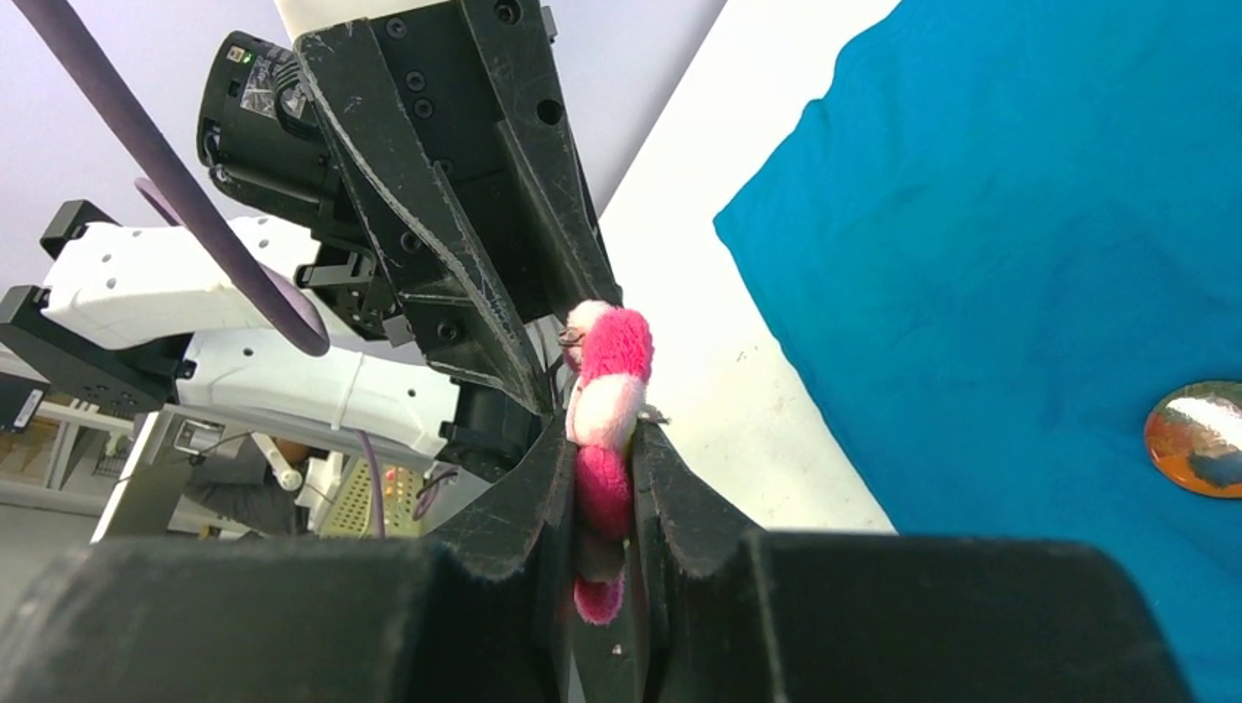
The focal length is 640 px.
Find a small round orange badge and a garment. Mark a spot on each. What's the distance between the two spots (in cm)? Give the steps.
Small round orange badge: at (1192, 432), depth ~ 23.8 cm
Garment: at (980, 237), depth ~ 34.4 cm
Difference in the image plane ~ 9.5 cm
Depth difference = 34.4 - 23.8 = 10.6 cm
Distance = sqrt(difference in the image plane**2 + depth difference**2) = sqrt(9.5**2 + 10.6**2) = 14.2 cm
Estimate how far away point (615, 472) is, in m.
0.114
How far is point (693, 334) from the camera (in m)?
0.544
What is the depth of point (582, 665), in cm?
51.4
